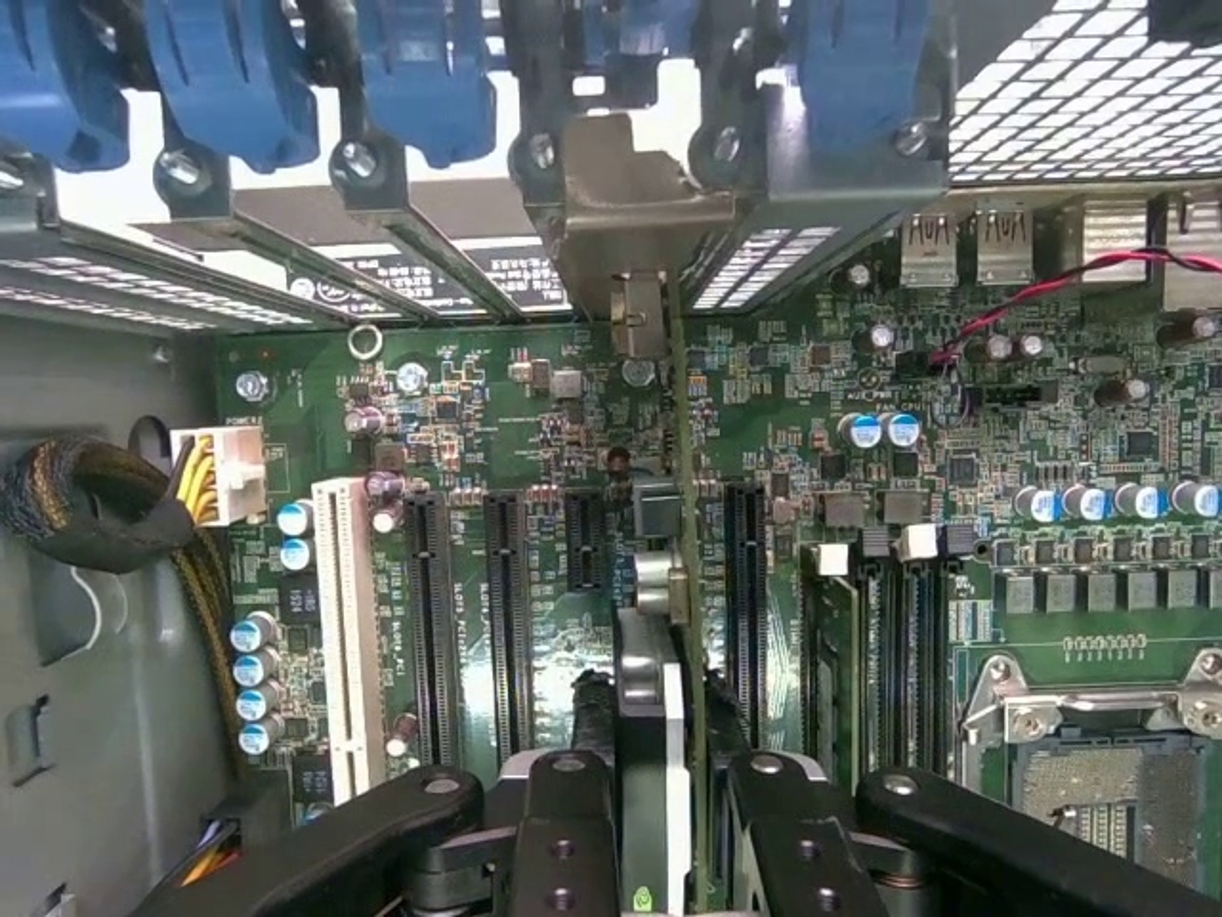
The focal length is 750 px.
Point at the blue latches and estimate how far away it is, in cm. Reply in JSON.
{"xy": [430, 79], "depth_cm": 7.1}
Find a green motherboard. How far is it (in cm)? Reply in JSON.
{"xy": [898, 518], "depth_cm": 19.1}
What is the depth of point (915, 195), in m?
0.08
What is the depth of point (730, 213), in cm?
9.2
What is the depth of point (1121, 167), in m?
0.15
